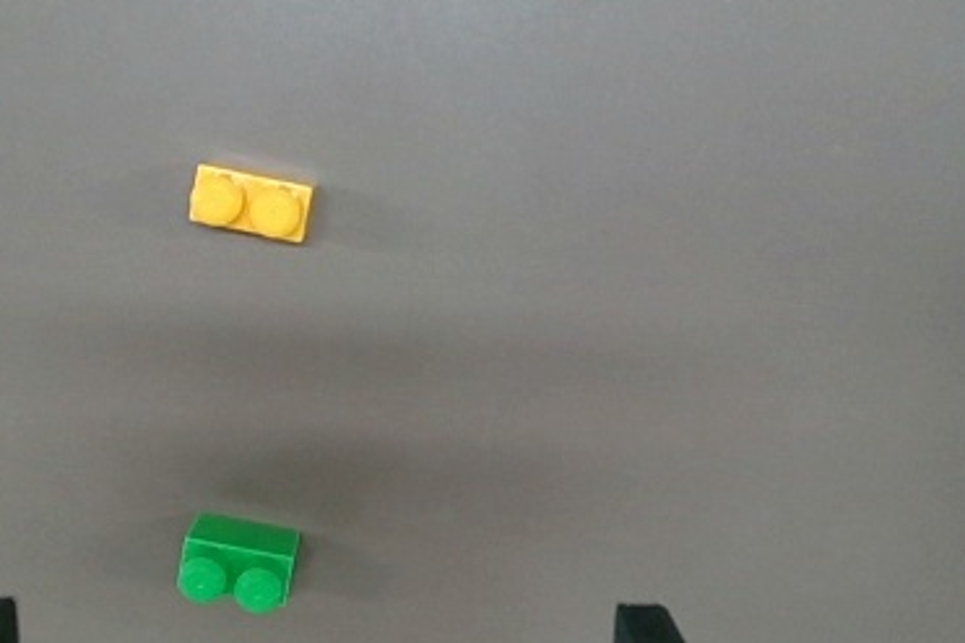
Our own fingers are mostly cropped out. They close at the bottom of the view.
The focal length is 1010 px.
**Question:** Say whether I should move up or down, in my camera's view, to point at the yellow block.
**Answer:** up

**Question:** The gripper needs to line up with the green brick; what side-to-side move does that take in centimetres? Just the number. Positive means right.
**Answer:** -7.5

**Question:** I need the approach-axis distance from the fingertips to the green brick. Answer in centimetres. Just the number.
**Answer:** 39.0

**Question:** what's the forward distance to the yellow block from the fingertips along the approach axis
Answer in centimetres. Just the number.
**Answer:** 37.3

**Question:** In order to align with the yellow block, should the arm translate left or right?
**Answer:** left

